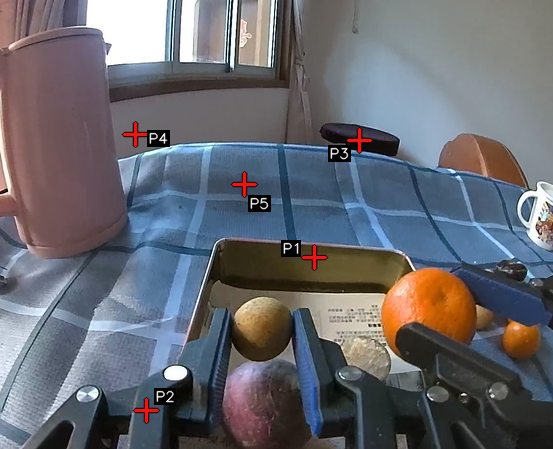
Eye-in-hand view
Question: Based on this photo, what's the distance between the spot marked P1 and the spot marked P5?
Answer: approx. 0.176 m

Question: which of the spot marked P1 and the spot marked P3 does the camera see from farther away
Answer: the spot marked P3

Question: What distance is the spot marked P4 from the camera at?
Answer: approx. 1.119 m

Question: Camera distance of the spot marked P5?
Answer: approx. 0.373 m

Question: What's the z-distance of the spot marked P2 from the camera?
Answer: approx. 0.057 m

